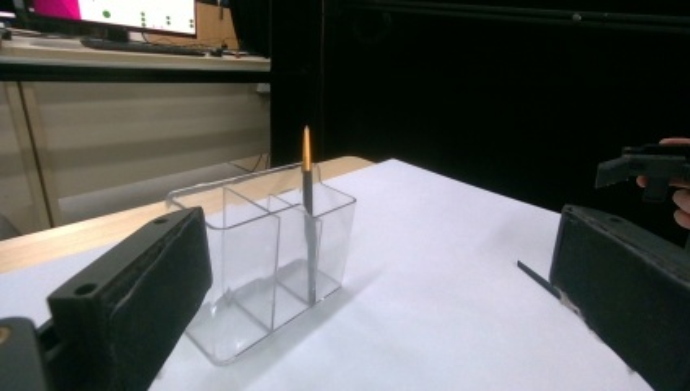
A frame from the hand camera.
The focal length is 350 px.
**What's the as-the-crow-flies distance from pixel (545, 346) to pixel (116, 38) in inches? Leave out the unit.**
74.5

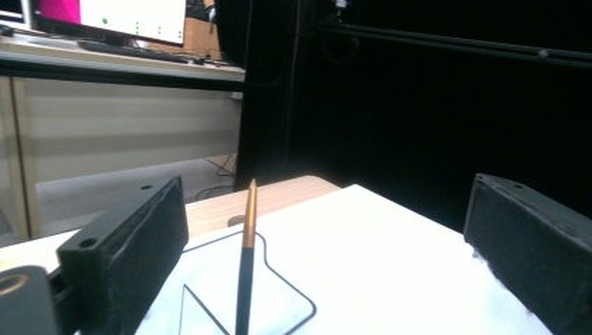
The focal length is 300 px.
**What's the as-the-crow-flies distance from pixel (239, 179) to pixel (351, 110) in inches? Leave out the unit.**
25.0

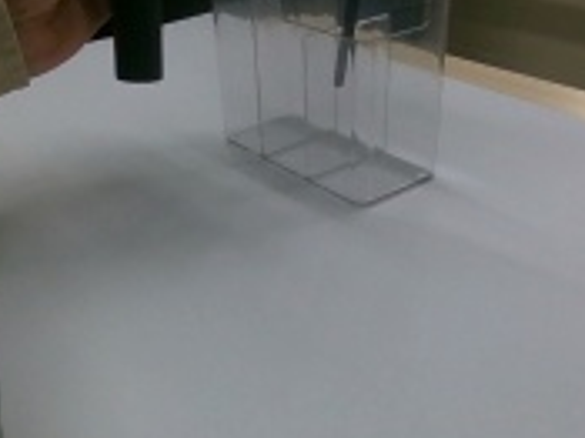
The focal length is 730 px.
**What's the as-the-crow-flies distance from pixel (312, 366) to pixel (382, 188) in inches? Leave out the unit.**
5.4

